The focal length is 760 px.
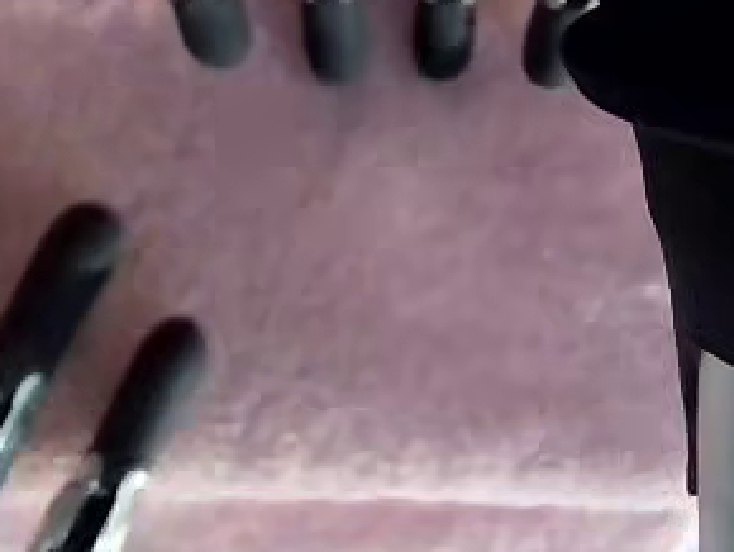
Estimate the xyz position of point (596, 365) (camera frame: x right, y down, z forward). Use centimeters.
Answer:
(6.0, 2.3, 20.1)

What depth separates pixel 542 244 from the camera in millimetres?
199

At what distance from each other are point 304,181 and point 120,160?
45 millimetres

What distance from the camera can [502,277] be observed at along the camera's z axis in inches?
7.87

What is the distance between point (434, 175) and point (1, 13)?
11.1 cm

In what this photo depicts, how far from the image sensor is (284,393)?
7.81 inches

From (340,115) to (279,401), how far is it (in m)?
0.07

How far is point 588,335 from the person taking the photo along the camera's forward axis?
0.20m

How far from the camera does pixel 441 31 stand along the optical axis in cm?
17.6

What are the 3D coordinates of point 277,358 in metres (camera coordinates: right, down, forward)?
(-0.022, 0.021, 0.199)

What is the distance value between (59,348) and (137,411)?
0.02 metres

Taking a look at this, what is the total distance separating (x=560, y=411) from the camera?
20.0 centimetres

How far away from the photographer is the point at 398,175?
19.5cm

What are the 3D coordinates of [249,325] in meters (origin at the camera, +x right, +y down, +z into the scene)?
(-0.029, 0.012, 0.198)

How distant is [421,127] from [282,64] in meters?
0.04

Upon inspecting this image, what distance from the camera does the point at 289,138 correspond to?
0.630 feet

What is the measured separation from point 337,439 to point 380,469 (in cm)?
1.3

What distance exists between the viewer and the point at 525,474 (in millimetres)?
198
